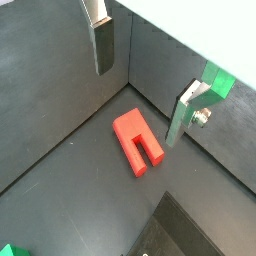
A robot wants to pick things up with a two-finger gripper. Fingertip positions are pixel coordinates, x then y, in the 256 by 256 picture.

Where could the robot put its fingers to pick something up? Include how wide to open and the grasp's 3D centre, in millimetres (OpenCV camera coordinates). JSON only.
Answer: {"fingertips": [[116, 150], [149, 126]], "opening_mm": 86, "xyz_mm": [18, 14, 332]}

